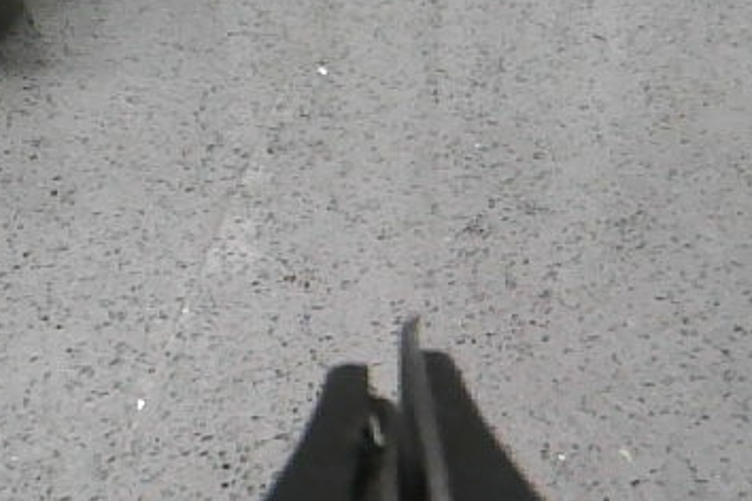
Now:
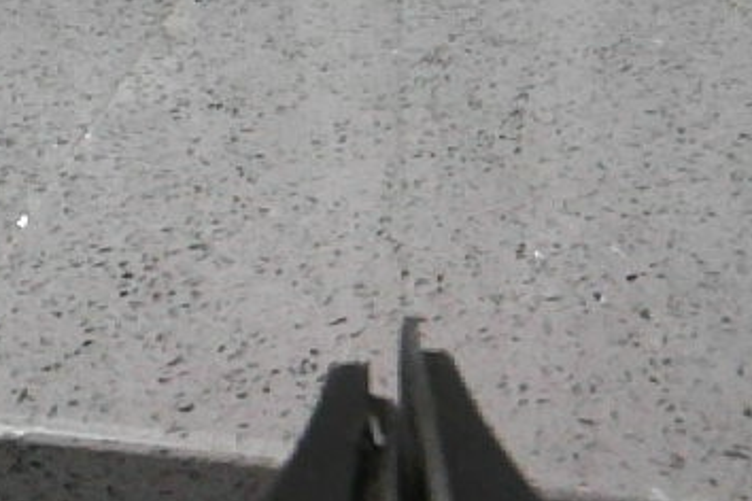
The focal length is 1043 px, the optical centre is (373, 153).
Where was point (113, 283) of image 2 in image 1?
[215, 474]
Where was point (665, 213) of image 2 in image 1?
[667, 414]
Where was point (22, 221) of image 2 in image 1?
[138, 405]
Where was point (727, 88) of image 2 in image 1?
[728, 272]
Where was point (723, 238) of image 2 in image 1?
[712, 444]
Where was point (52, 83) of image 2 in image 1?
[151, 249]
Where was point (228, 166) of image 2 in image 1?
[303, 349]
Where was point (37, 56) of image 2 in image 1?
[136, 216]
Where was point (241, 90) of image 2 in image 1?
[310, 260]
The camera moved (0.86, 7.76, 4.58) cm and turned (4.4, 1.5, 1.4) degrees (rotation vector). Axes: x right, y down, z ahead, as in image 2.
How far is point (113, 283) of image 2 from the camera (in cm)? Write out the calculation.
Match in image 1: (215, 474)
Lens distortion: small
Corrected for the turn = (215, 474) rotated by (-4.4, -1.5, -1.4) degrees = (191, 570)
Shift in y = 570 - 283 = 287 px
Pixels from centre = 570 - 153 = 417 px
Depth = (focal length · move down - pixels from centre · move ahead) / shift = (1043 · 7.76 - 417 · 4.58) / 287 = (8093.68 - 1909.86) / 287 = 6183.82 / 287 = 21.5 cm
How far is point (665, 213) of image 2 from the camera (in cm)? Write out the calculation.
Match in image 1: (667, 414)
Lens distortion: small
Corrected for the turn = (667, 414) rotated by (-4.4, -1.5, -1.4) degrees = (651, 492)
Shift in y = 492 - 213 = 279 px
Pixels from centre = 492 - 153 = 339 px
Depth = (focal length · move down - pixels from centre · move ahead) / shift = (1043 · 7.76 - 339 · 4.58) / 279 = (8093.68 - 1552.62) / 279 = 6541.06 / 279 = 23.4 cm
